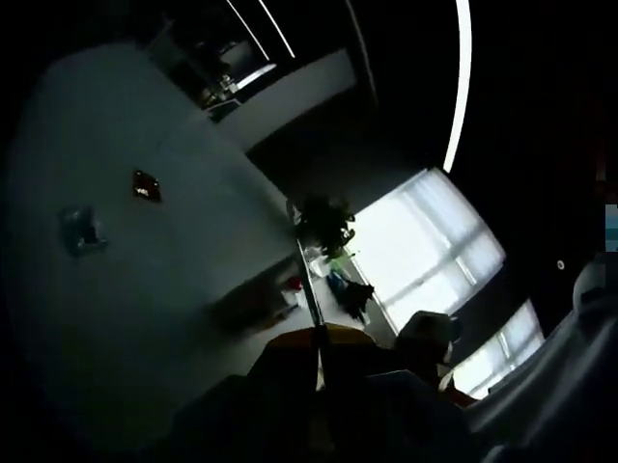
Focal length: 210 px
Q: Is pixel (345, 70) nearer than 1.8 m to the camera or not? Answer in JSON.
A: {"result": false}
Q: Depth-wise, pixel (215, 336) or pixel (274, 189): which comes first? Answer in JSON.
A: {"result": "pixel (215, 336)"}
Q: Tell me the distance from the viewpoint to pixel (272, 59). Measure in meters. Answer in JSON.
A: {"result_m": 3.61}
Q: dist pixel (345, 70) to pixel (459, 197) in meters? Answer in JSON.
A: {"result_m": 2.53}
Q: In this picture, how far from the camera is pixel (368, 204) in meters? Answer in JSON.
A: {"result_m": 2.71}
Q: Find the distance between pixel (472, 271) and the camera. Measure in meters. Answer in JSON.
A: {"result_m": 1.97}
